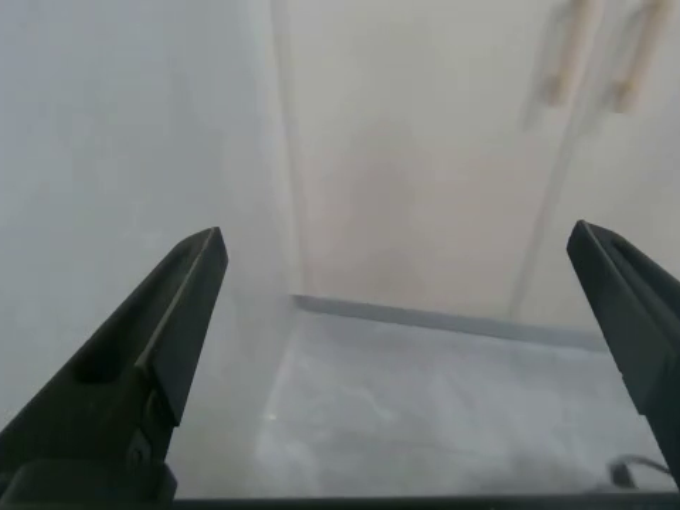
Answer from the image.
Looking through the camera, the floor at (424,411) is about 89.2 cm away.
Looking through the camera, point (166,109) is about 47.0 cm away.
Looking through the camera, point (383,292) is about 90.0 cm away.
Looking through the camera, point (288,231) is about 83.0 cm away.
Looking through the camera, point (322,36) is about 60.6 cm away.
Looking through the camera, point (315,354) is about 97.8 cm away.
